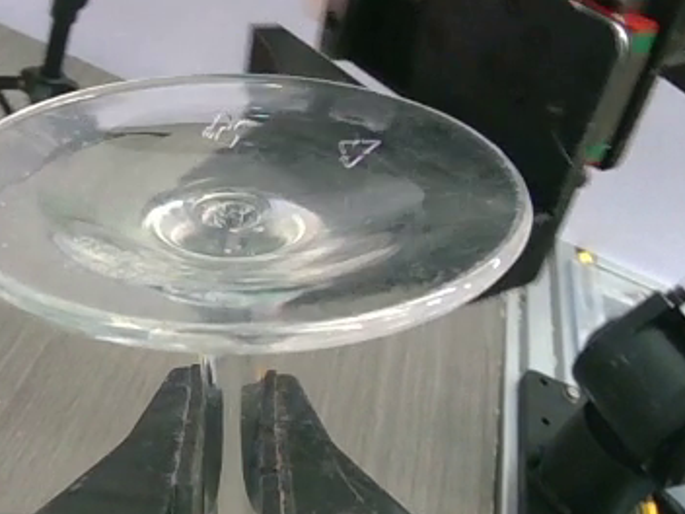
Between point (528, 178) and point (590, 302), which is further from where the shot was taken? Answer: point (590, 302)
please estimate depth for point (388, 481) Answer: 502 millimetres
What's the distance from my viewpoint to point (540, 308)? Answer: 713 millimetres
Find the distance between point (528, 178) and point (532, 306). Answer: 548 millimetres
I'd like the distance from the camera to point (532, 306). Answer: 709 millimetres
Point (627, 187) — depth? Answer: 771 millimetres
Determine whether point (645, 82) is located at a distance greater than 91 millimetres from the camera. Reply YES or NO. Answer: YES
